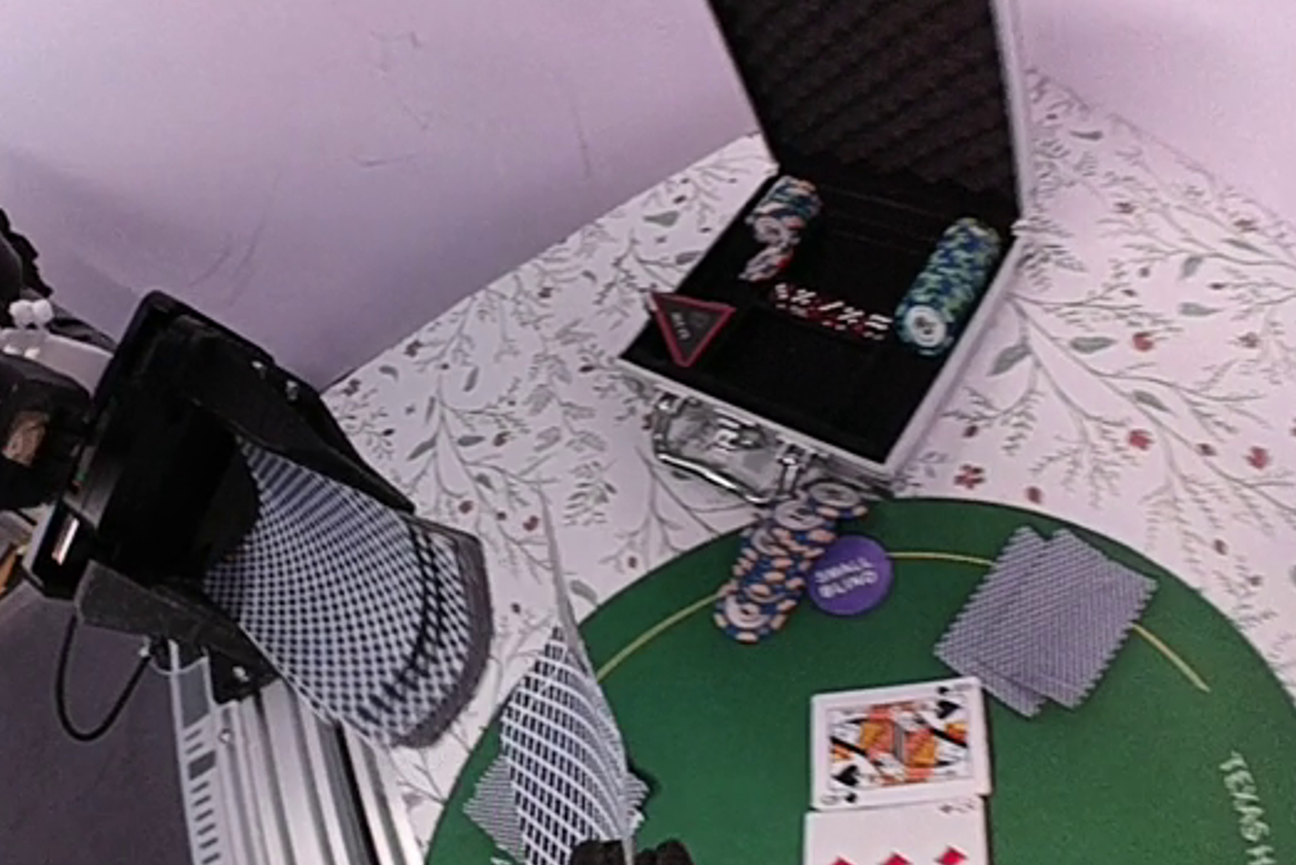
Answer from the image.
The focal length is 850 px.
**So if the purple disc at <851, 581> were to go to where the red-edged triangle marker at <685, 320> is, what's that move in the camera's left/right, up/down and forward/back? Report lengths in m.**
left: 0.080 m / up: 0.155 m / forward: 0.124 m

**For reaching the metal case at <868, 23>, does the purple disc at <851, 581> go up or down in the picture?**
up

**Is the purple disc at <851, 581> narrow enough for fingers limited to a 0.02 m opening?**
no

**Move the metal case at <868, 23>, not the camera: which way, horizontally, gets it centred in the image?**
left

